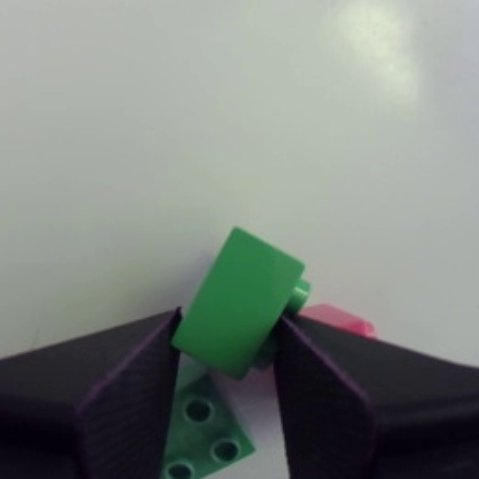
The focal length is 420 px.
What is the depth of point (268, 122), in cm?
13.9
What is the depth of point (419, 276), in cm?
13.9
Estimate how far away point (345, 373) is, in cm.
6.5
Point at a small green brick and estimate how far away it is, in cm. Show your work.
Pixel: (252, 285)
Edge pixels: (211, 364), (276, 250)
Size in the image = √((276 - 211)² + (364 - 250)²) = 131 px
True size ≈ 3.1 cm
Distance = focal length × true size / size in the image = 420 × 3.1 / 131 = 9.9 cm
